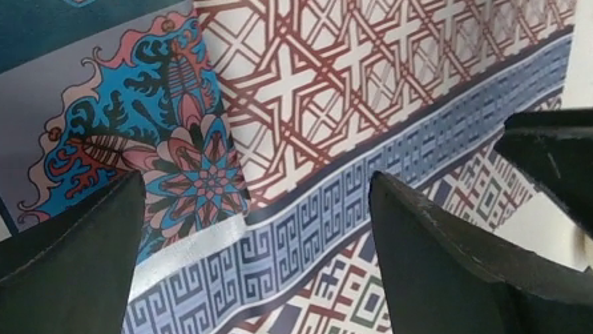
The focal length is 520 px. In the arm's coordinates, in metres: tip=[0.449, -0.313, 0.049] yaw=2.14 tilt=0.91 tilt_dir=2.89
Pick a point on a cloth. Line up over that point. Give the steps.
Cloth: pixel (359, 1)
Going straight down, the gripper lands at: (200, 158)
Error right in the image ≈ 0.074 m
Error up in the image ≈ 0.044 m
Image right, in the arm's axes = (cos(yaw), sin(yaw)) = (cos(2.14), sin(2.14)) = (-0.539, 0.842)
Image up, in the arm's axes = (-sin(yaw), cos(yaw)) = (-0.842, -0.539)
Move = error right * image right + error up * image up = 0.074 * (-0.539, 0.842) + 0.044 * (-0.842, -0.539) = (-0.077, 0.039) m
New position = tip + move = (0.449, -0.313) + (-0.077, 0.039) = (0.372, -0.274) m
Length of the move = sqrt((-0.077)^2 + 0.039^2) = 0.086 m
Lined up already (within 0.02 m)? 0.086 >= 0.02, so no
